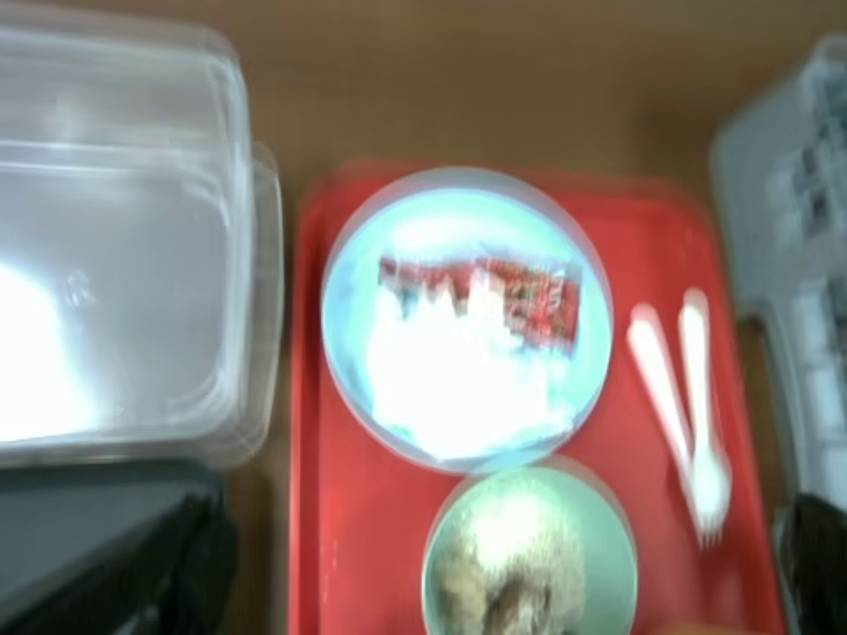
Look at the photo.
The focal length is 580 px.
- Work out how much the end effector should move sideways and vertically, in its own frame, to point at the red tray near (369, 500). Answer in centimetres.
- Left: 8.1 cm / down: 16.7 cm.
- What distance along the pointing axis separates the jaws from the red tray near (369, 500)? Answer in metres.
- 0.180 m.
